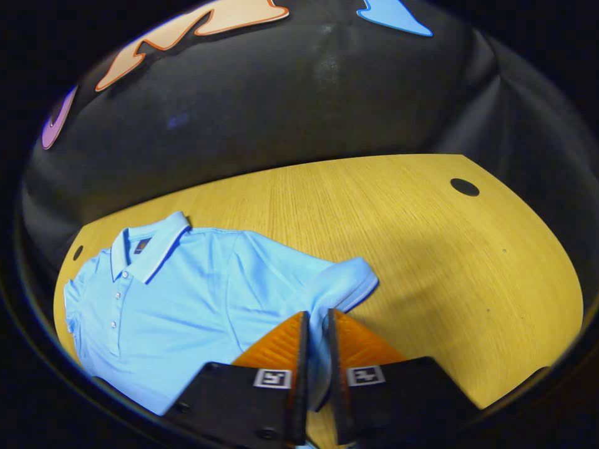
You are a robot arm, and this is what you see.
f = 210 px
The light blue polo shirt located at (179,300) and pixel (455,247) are 30.0 centimetres apart.
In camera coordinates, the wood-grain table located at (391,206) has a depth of 22.4 centimetres.
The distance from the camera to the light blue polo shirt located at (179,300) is 16.7 centimetres.
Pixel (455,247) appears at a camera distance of 16.4 centimetres.
